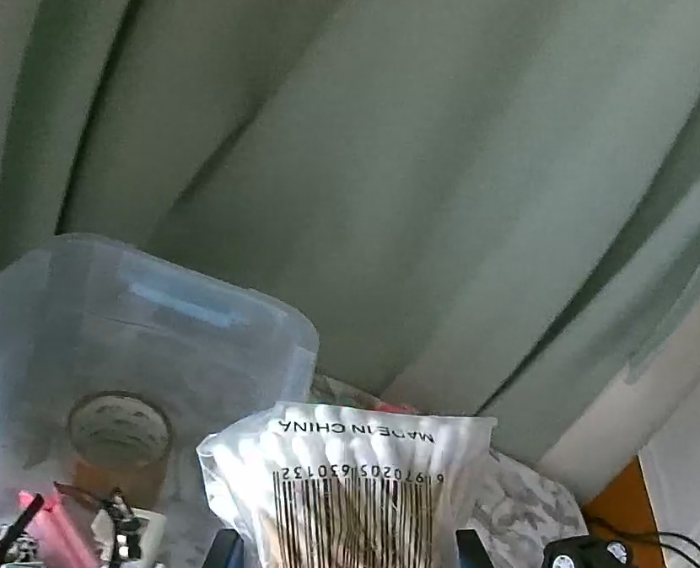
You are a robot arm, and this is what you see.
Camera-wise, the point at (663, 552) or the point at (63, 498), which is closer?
point at (63, 498)

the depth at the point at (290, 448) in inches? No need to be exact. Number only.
4

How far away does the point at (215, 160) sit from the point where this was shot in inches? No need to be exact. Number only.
19

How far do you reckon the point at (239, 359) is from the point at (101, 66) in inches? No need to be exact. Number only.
10

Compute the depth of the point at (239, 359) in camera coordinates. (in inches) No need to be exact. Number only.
15

